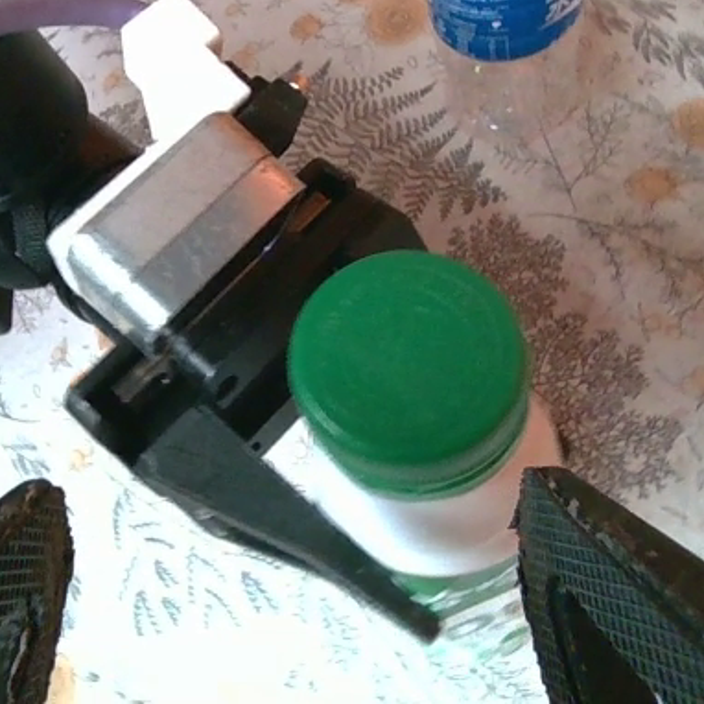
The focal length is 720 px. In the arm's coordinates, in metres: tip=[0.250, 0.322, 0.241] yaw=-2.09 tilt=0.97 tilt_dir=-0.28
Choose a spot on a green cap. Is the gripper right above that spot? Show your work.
Green cap: pixel (410, 380)
Where the gripper would land: (386, 546)
Gap right in the picture ≈ 0.015 m
Gap up in the picture ≈ 0.021 m
Picture right, in the arm's axes = (cos(yaw), sin(yaw)) = (cos(-2.09), sin(-2.09)) = (-0.496, -0.868)
Picture up, in the arm's axes = (-sin(yaw), cos(yaw)) = (0.868, -0.496)
Move = gap right × picture right + gap up × picture up = 0.015 × (-0.496, -0.868) + 0.021 × (0.868, -0.496) = (0.011, -0.023) m
Goal = tip + move = (0.250, 0.322) + (0.011, -0.023) = (0.261, 0.299) m
Distance to move = √(0.011² + (-0.023)²) = 0.025 m
Lined up (within 0.02 m)? 0.025 ≥ 0.02, so no
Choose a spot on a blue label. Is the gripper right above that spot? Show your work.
Blue label: pixel (491, 21)
Where the gripper would land: (386, 546)
Gap right in the picture ≈ 0.040 m
Gap up in the picture ≈ 0.193 m
Picture right, in the arm's axes = (cos(yaw), sin(yaw)) = (cos(-2.09), sin(-2.09)) = (-0.496, -0.868)
Picture up, in the arm's axes = (-sin(yaw), cos(yaw)) = (0.868, -0.496)
Move = gap right × picture right + gap up × picture up = 0.040 × (-0.496, -0.868) + 0.193 × (0.868, -0.496) = (0.148, -0.130) m
Goal = tip + move = (0.250, 0.322) + (0.148, -0.130) = (0.398, 0.192) m
Distance to move = √(0.148² + (-0.130)²) = 0.197 m
Lined up (within 0.02 m)? 0.197 ≥ 0.02, so no
